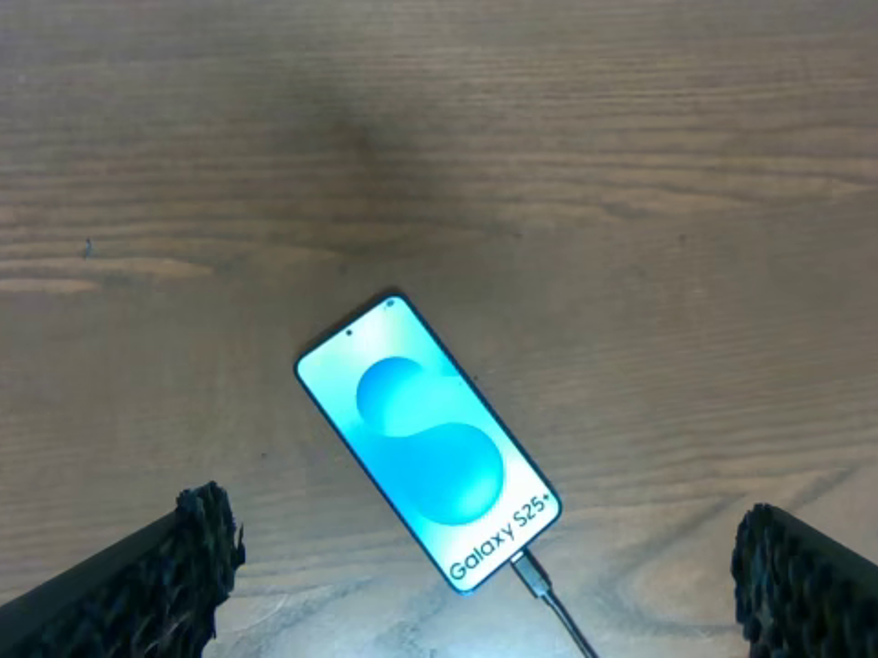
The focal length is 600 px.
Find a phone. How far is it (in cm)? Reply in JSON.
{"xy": [467, 490], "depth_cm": 31.9}
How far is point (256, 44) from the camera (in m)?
0.372
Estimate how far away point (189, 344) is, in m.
0.326
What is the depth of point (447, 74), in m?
0.387
